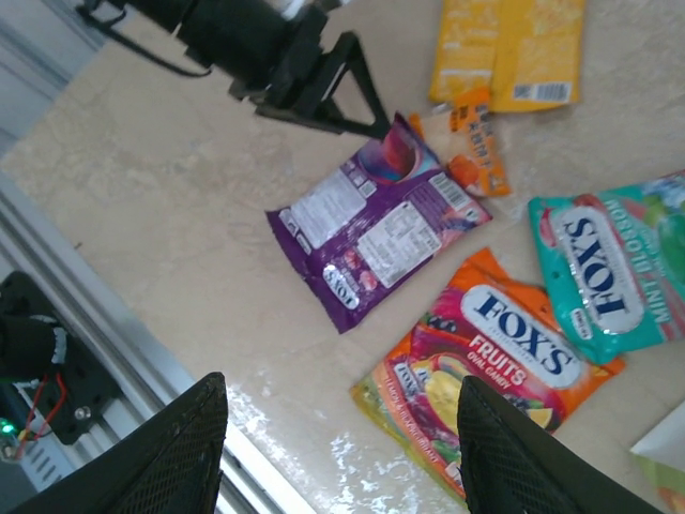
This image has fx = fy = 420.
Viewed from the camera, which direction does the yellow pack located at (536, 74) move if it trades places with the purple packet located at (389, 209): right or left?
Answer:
left
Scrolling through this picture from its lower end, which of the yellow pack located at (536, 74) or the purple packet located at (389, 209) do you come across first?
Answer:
the purple packet
